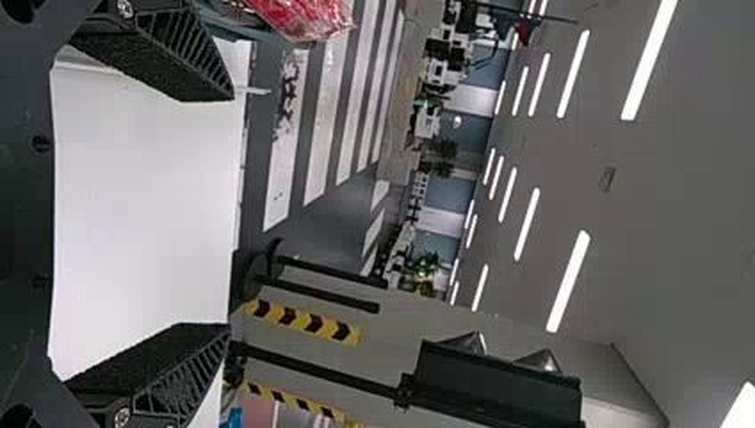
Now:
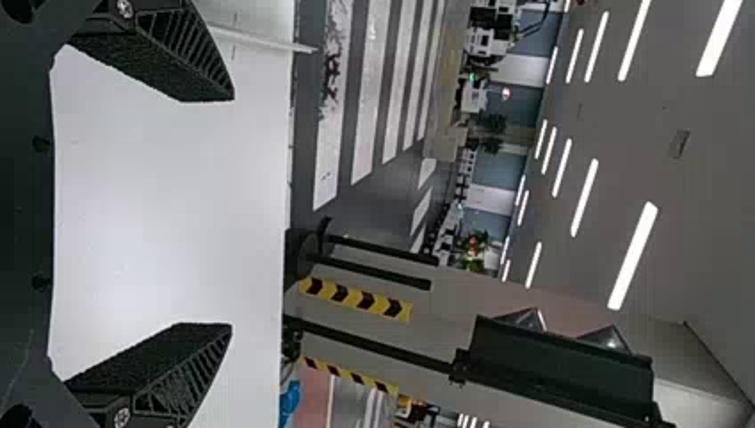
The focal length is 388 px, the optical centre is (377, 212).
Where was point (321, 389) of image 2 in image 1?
[264, 417]
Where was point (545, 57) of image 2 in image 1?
[494, 90]
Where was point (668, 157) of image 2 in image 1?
[599, 190]
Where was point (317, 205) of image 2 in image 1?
[268, 226]
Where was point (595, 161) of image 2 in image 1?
[537, 190]
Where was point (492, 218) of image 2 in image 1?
[442, 240]
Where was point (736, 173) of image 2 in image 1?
[653, 208]
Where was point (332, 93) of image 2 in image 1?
[287, 115]
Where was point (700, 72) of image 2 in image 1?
[624, 117]
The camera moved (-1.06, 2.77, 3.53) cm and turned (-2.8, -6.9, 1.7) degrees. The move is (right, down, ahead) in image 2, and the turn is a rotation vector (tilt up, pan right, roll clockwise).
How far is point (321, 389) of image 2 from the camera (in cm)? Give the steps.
Same point in image 1: (264, 417)
Lens distortion: small
With the camera's turn undone = (264, 417) rotated by (2.8, 6.9, -1.7) degrees = (321, 391)
Disparity in y = 391 - 389 = 2 px, too small to triangulate
Depth by eye ≈ 363.0 cm
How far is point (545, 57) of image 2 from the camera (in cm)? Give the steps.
Same point in image 1: (494, 90)
Lens distortion: small
With the camera's turn undone = (494, 90) rotated by (2.8, 6.9, -1.7) degrees = (545, 58)
Disparity in y = 58 - 57 = 1 px, too small to triangulate
Depth by eye ≈ 1348.0 cm
